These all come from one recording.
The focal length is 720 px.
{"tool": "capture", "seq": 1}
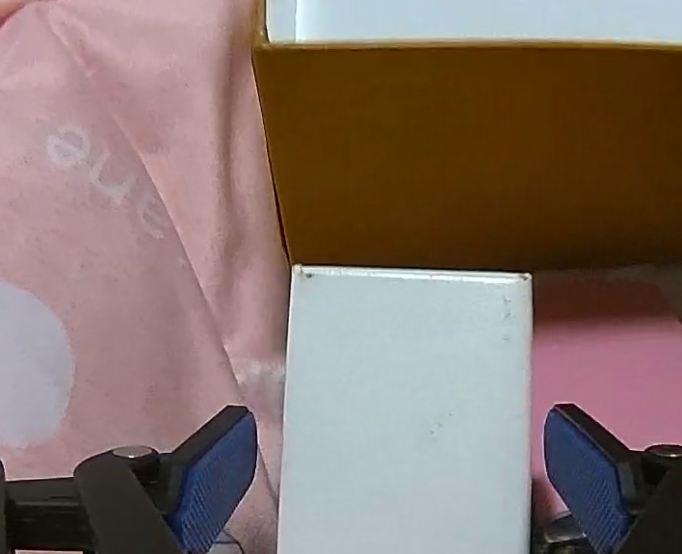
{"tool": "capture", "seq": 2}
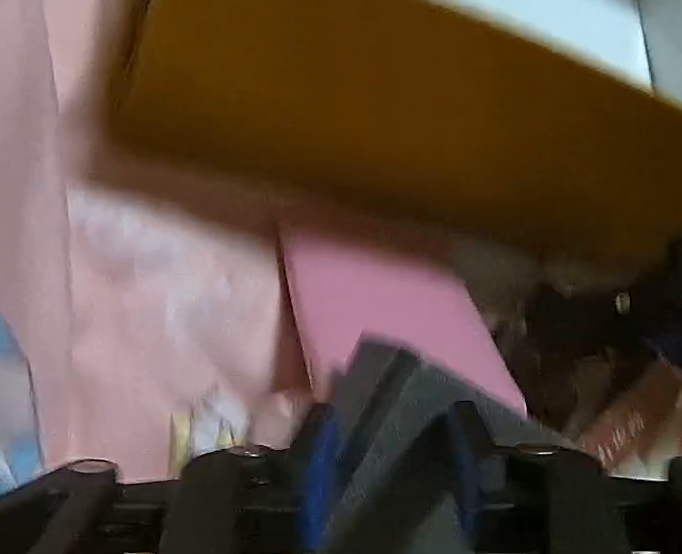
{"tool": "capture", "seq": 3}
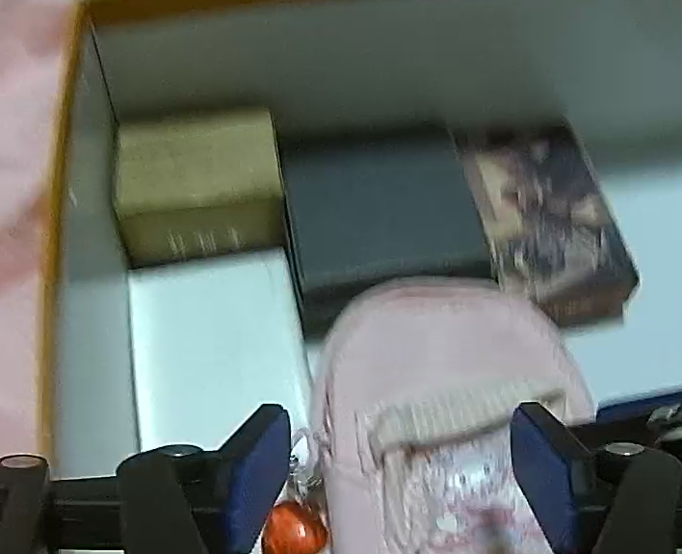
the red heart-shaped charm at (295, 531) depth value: 0.200 meters.
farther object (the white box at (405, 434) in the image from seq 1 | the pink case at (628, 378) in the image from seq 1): The pink case.
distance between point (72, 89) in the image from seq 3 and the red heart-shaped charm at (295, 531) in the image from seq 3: 0.143 meters.
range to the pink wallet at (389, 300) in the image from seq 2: 0.247 meters.
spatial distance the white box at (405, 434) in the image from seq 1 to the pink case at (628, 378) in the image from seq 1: 0.089 meters.
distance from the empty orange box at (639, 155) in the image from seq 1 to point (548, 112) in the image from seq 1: 0.037 meters.
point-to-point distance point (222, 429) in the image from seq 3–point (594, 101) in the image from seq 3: 0.210 meters.
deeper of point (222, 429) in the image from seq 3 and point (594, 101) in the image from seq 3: Point (594, 101) in the image from seq 3.
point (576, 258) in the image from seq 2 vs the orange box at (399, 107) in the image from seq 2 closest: The orange box at (399, 107) in the image from seq 2.
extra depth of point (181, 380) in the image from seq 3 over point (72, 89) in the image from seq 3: 0.040 meters.
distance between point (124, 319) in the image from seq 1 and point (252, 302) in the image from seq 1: 0.068 meters.
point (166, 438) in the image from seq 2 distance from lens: 0.211 meters.
